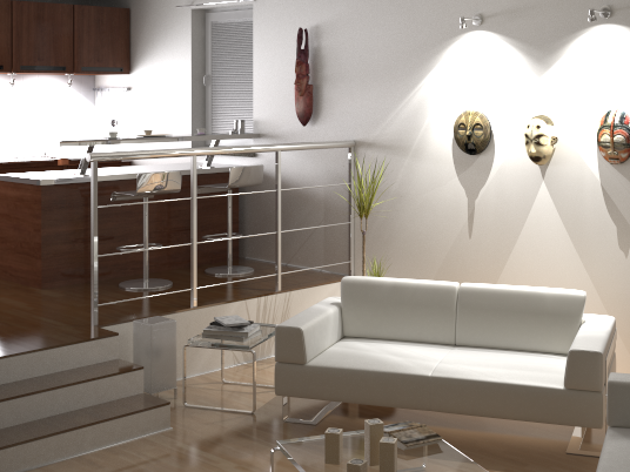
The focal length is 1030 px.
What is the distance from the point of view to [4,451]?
5206 millimetres

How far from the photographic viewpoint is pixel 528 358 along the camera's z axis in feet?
18.9

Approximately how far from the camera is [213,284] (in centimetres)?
769

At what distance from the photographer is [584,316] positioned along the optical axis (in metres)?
5.99

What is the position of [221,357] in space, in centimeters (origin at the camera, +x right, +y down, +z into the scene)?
(-60, 77, 677)

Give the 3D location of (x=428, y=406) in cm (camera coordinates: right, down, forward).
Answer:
(60, 89, 555)

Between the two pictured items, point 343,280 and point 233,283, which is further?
point 233,283

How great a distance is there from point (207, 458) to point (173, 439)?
360 millimetres

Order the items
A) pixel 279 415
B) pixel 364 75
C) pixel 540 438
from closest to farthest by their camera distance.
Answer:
1. pixel 540 438
2. pixel 279 415
3. pixel 364 75

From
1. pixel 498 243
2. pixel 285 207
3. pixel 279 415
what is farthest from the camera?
pixel 285 207

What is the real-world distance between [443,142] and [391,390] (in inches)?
88.1

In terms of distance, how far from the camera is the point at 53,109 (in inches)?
394

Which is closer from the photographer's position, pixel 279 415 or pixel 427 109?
pixel 279 415

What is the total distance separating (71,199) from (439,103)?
2.77 meters

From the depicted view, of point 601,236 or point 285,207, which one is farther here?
point 285,207

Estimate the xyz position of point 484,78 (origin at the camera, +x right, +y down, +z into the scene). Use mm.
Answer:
(1157, -1072, 6908)

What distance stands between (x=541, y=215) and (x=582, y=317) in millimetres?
1018

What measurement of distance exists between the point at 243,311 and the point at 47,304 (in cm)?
131

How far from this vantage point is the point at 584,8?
630cm

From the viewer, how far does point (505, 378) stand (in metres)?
5.44

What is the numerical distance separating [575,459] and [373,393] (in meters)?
1.08

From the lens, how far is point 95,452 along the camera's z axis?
5549 millimetres

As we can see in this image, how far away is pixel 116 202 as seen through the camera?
7.90 m
